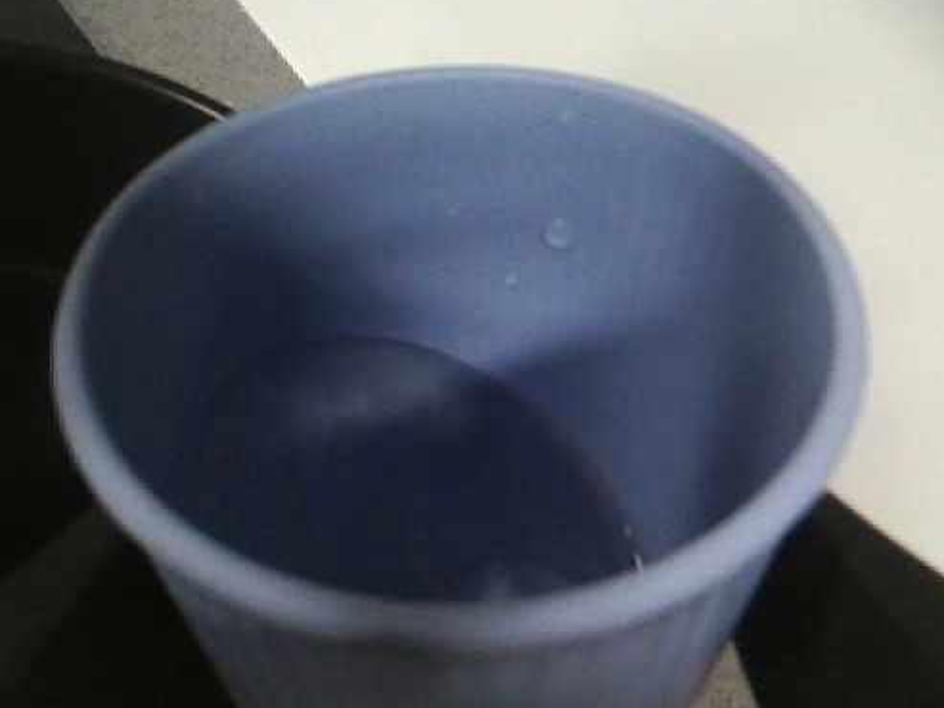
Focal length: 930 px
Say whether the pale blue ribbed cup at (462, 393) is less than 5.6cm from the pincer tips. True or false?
true
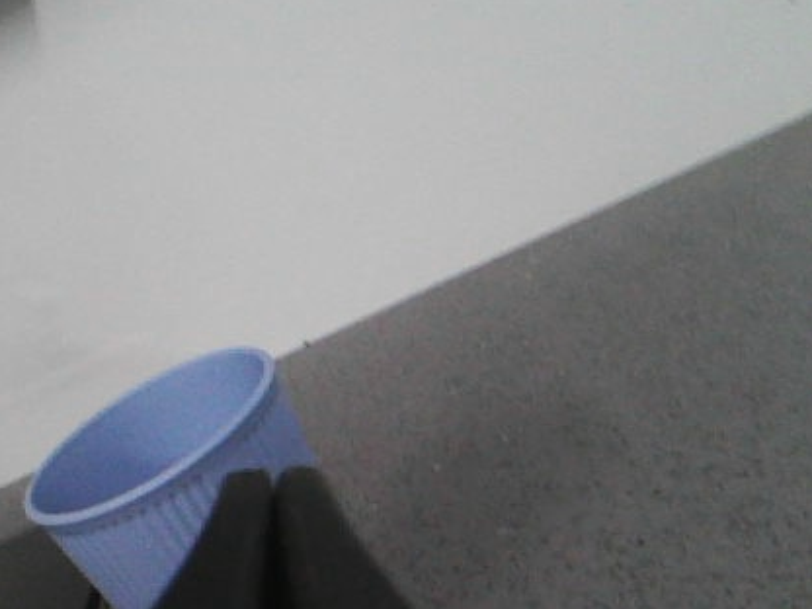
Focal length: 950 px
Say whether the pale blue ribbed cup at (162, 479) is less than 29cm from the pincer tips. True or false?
true
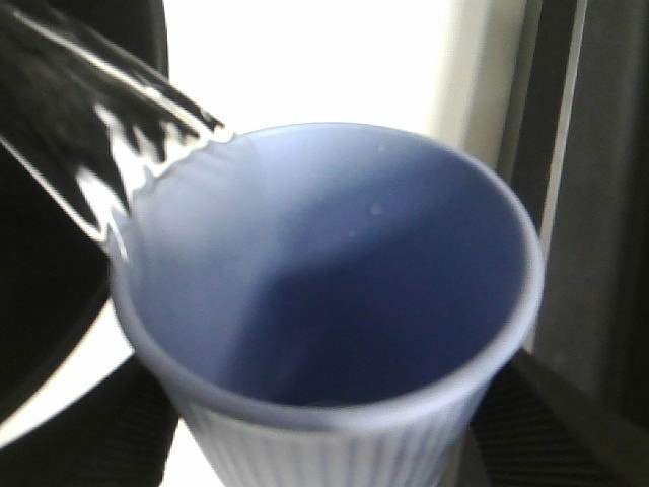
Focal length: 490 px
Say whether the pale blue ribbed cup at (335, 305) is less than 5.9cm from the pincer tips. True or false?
true
